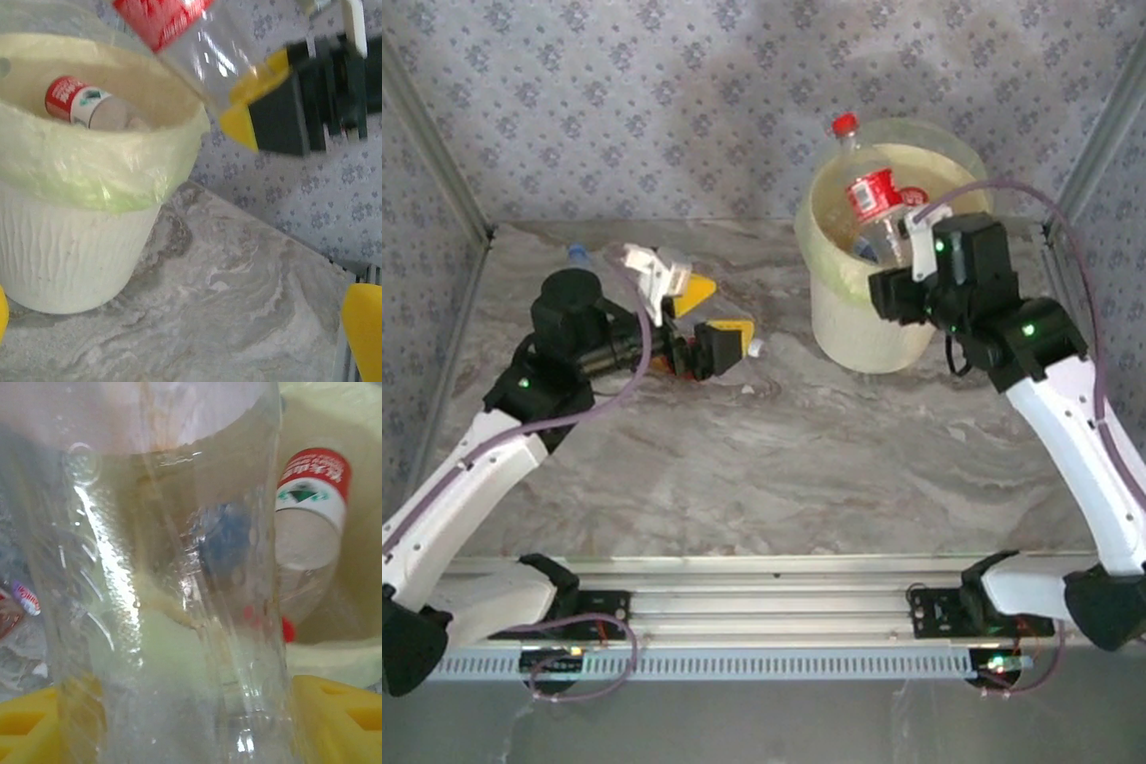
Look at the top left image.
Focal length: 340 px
Input: Is the held bottle at (182, 22) within a radius of 400 mm around the gripper fingertips?
A. Yes B. No
Output: A
Input: Side offset from my fingertips to the bin at (63, 245)?
A. 115 mm left B. 115 mm right
Output: A
Input: Quick check: fingertips to the bin at (63, 245), along the approach axis, how far?
A. 218 mm B. 480 mm
Output: A
